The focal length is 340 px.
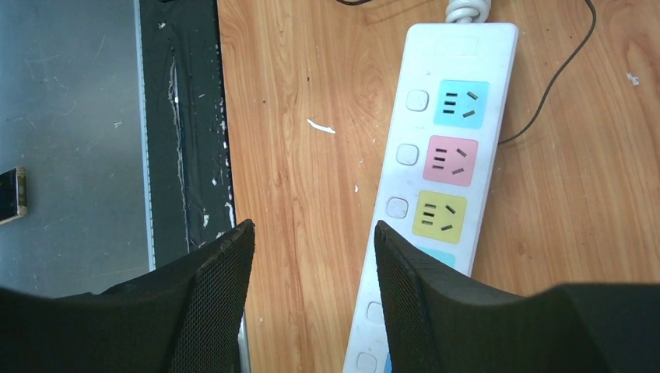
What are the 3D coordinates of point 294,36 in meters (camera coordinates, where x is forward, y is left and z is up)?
(0.350, 0.034, 0.155)

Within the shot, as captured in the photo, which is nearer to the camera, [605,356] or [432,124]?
[605,356]

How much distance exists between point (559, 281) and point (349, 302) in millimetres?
165

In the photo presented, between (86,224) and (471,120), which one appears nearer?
(471,120)

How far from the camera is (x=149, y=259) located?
39.8cm

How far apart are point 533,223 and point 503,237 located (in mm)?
23

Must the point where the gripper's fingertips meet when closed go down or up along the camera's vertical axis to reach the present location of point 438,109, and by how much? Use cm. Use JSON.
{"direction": "up", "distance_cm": 7.5}

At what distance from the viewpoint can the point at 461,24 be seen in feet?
0.80

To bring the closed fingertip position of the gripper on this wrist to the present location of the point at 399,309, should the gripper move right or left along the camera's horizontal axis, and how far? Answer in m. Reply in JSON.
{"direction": "right", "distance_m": 0.027}

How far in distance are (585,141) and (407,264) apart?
23.2 centimetres

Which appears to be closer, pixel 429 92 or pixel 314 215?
pixel 429 92

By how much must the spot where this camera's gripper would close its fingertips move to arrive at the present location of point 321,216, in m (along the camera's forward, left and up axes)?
(0.172, 0.000, -0.011)

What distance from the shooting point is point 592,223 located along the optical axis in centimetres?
23.9

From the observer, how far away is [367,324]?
26.3 centimetres

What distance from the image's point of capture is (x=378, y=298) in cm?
26.0

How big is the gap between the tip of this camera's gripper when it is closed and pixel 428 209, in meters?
0.13

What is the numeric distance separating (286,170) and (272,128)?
0.157 ft

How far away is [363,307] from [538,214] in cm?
15.3

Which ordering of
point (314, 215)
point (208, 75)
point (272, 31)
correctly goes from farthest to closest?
point (208, 75) > point (272, 31) > point (314, 215)

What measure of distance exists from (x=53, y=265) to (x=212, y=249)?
511 millimetres

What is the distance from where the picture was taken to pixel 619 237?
0.762 ft

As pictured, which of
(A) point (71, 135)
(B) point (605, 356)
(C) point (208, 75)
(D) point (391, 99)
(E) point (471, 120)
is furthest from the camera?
(A) point (71, 135)

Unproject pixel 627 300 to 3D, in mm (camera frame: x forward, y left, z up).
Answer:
(33, -30, -11)

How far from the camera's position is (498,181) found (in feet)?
0.87

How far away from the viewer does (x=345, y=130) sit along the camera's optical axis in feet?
1.04

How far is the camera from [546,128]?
0.836 feet

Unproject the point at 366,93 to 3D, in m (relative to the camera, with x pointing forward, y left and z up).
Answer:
(0.313, -0.037, 0.085)
